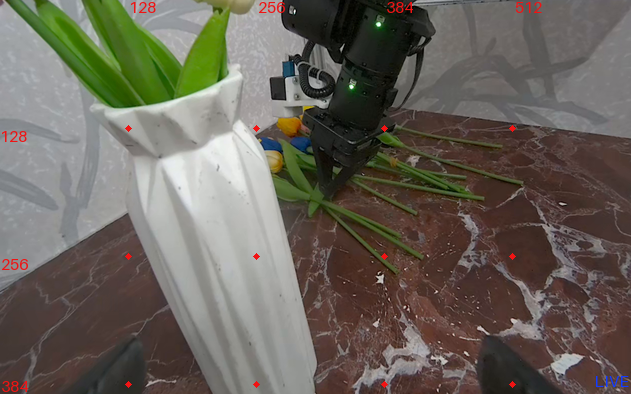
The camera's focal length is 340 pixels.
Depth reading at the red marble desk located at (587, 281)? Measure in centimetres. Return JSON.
{"value_cm": 32.9}
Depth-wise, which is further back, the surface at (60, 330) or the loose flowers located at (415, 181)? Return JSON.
{"value": "loose flowers located at (415, 181)"}
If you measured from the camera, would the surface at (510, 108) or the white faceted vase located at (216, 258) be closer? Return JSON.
{"value": "white faceted vase located at (216, 258)"}
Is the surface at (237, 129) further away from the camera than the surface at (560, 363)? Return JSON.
{"value": false}
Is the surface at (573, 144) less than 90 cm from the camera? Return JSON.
{"value": true}
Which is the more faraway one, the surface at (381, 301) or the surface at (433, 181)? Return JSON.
{"value": "surface at (433, 181)"}
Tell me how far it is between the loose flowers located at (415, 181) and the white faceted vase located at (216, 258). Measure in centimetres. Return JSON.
{"value_cm": 37.6}
